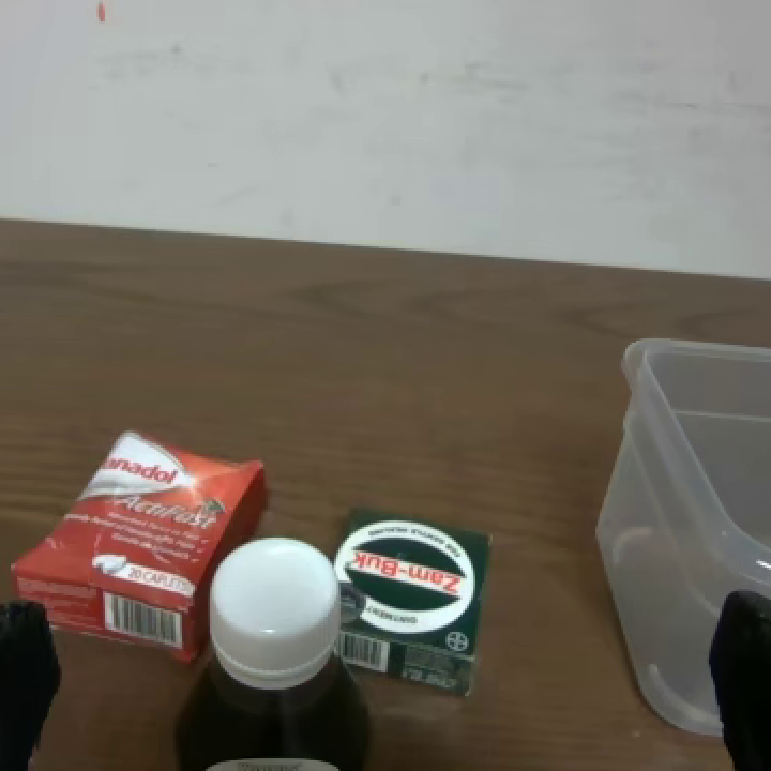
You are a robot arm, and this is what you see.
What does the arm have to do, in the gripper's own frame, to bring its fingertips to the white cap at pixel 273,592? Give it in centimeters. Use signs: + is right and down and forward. -2.1, +4.0, +5.1
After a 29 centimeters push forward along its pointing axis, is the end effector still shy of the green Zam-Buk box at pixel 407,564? No
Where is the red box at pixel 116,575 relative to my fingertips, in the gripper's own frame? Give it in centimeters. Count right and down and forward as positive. -9.1, +10.1, +12.6
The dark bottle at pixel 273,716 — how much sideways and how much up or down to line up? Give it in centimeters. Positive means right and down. -2.2, +7.1
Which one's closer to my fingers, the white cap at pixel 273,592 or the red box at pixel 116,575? white cap
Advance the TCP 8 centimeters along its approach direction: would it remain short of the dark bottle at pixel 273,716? No
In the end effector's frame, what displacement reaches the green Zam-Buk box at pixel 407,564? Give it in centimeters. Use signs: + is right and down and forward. +1.7, +11.5, +14.9
